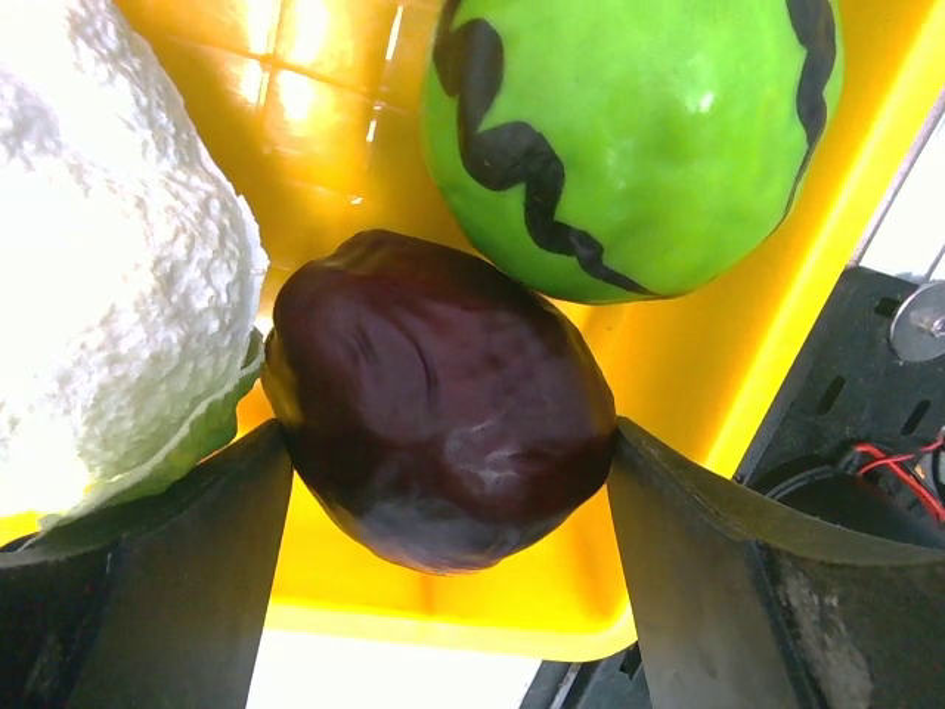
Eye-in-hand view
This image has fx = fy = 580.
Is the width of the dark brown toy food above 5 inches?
no

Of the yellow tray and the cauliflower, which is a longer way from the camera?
the yellow tray

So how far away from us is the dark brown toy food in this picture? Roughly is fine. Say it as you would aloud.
four inches

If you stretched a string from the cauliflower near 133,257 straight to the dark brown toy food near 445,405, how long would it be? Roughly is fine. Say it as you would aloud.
two inches

